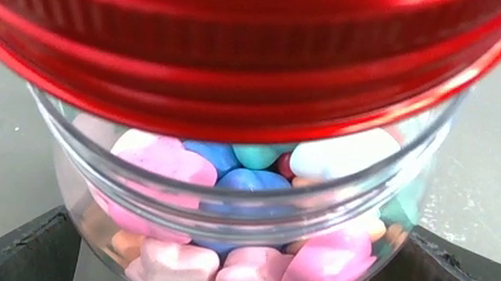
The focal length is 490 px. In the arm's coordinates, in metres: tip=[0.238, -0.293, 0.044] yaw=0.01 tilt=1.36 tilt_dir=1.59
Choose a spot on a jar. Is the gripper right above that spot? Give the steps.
Jar: at (235, 241)
Spot straight below the gripper: (224, 247)
Gap right in the image ≈ 0.008 m
Gap up in the image ≈ -0.025 m
Image right, in the arm's axes = (cos(yaw), sin(yaw)) = (cos(0.01), sin(0.01)) = (1.000, 0.010)
Image up, in the arm's axes = (-sin(yaw), cos(yaw)) = (-0.010, 1.000)
Move = gap right * image right + gap up * image up = 0.008 * (1.000, 0.010) + (-0.025) * (-0.010, 1.000) = (0.008, -0.025) m
Target = tip + move = (0.238, -0.293) + (0.008, -0.025) = (0.246, -0.318) m
Length of the move = sqrt(0.008^2 + (-0.025)^2) = 0.026 m
Lined up (within 0.02 m)? 0.026 >= 0.02, so no
